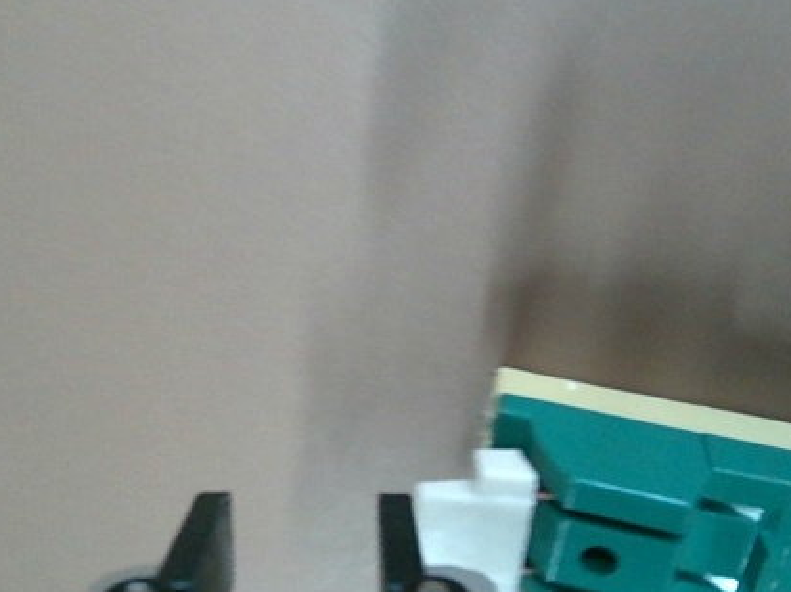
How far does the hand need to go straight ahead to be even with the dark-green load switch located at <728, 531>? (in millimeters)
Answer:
Approx. 7 millimeters.
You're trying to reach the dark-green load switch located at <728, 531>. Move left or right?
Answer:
right
